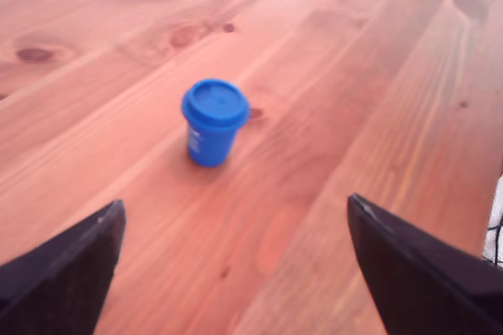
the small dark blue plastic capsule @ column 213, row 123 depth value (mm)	208
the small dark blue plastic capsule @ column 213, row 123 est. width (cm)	3.1
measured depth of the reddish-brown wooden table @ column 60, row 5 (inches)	13.2
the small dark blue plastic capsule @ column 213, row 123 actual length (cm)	4.9
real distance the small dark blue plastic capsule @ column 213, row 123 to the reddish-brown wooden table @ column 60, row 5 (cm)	20.2
